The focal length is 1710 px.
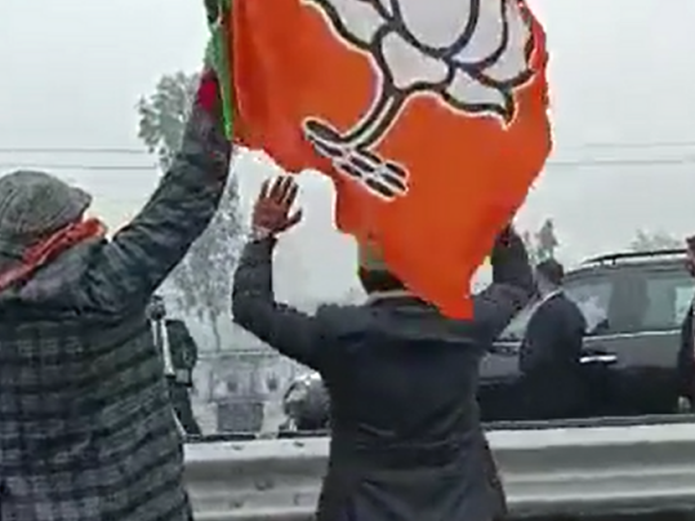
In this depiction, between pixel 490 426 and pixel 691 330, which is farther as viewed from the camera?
pixel 691 330

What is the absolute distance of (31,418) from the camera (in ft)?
12.2

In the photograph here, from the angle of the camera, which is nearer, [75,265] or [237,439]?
[75,265]

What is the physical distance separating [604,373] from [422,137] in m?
6.24

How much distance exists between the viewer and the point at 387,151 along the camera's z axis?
3.64 metres

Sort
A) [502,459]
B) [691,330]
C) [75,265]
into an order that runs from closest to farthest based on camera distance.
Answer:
1. [75,265]
2. [502,459]
3. [691,330]

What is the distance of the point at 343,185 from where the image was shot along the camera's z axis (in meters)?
3.62

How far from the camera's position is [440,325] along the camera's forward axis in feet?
12.9

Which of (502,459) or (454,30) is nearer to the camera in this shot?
(454,30)

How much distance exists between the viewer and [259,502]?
5.80 m

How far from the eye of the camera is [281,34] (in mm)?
3574

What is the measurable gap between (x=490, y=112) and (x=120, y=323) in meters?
0.92

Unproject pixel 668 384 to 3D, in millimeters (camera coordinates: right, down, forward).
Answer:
(1809, 704, 9536)

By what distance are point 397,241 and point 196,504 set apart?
2360 mm

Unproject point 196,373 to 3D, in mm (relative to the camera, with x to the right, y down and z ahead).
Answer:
(-1020, 767, 11772)

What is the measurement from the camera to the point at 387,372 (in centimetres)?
396

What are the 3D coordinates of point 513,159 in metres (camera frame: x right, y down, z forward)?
(0.37, -0.22, 3.76)

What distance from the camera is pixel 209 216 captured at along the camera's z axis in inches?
150

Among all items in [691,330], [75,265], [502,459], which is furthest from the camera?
[691,330]

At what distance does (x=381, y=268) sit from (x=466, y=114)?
422 millimetres

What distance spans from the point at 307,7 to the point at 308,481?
101 inches

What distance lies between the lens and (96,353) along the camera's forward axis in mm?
3736

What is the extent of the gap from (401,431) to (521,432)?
2.19 meters
